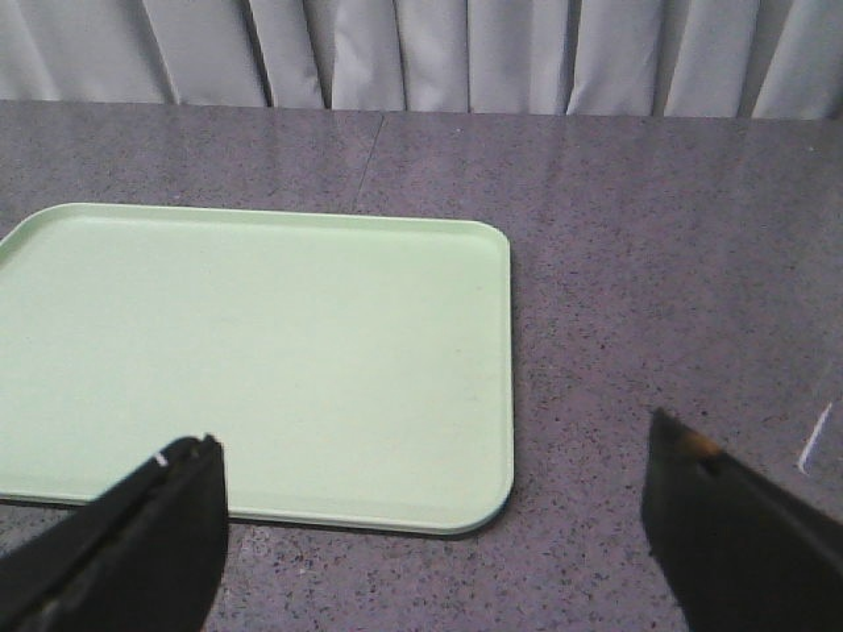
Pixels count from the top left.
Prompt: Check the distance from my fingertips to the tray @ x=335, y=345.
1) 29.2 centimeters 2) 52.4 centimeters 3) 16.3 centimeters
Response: 1)

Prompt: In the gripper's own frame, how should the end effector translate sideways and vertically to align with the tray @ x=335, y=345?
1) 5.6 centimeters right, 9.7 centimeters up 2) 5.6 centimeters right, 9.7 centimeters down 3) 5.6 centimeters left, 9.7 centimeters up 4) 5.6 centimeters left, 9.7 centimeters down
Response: 4)

